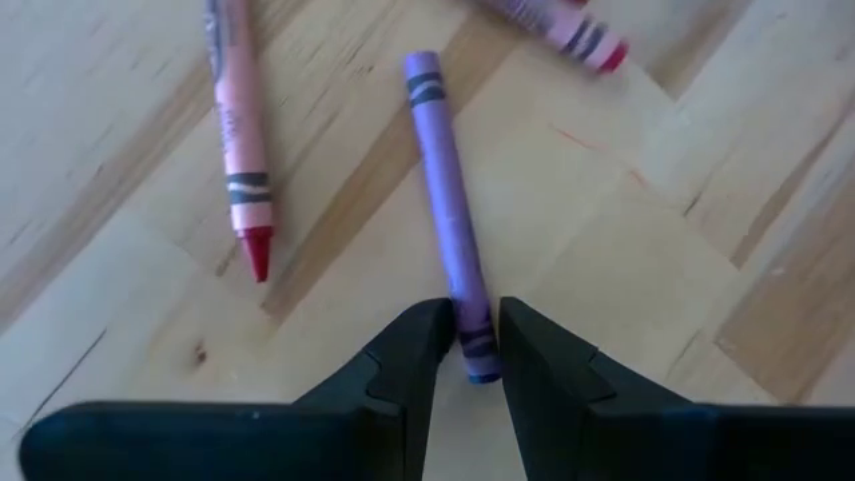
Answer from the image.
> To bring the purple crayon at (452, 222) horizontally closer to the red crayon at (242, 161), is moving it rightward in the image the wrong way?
yes
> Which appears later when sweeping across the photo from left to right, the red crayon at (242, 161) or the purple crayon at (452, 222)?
the purple crayon
